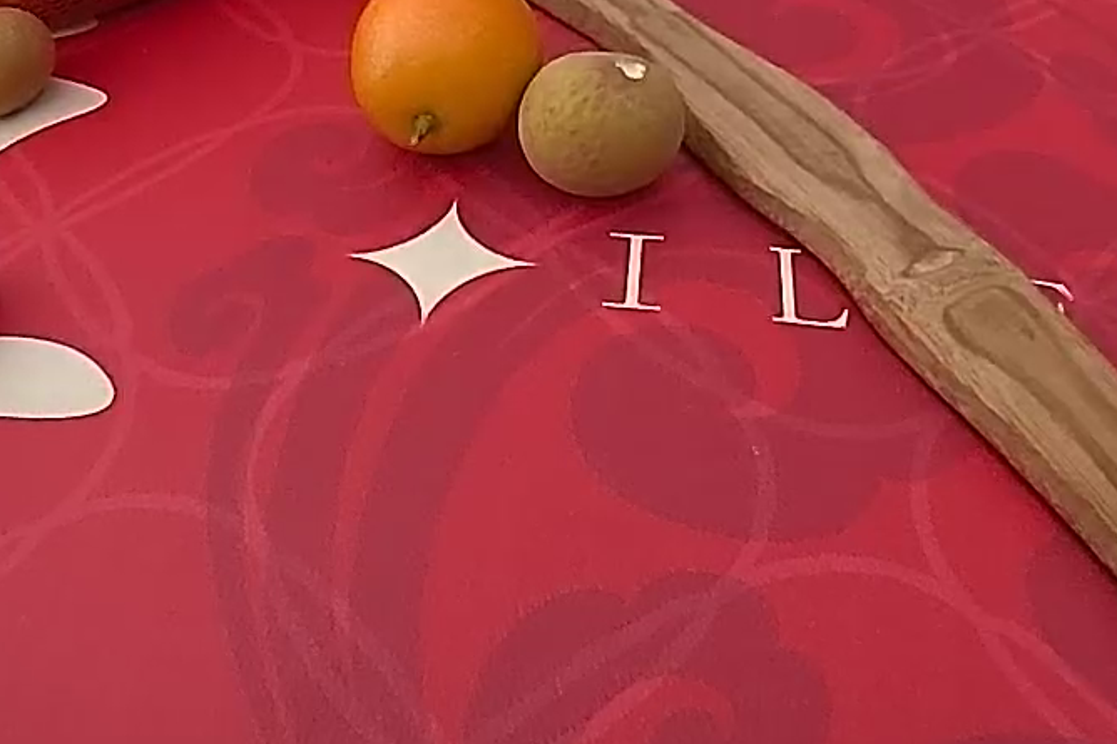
To bring the smooth orange @ (447, 42) to the long wooden back scratcher, should the robot move it toward the left or the right side of the image? Right.
For the greenish-brown round fruit @ (604, 117), the stationary target, which direction must the long wooden back scratcher be moved horizontally in the image? Left.
Fingers open to 5.5 cm. Is the greenish-brown round fruit @ (604, 117) too wide for them? Nope.
Say whether the smooth orange @ (447, 42) appears up or down from the long wooden back scratcher in the image. Up.
If the greenish-brown round fruit @ (604, 117) were slid to the long wooden back scratcher, which way would it move in the image, down or up? Down.
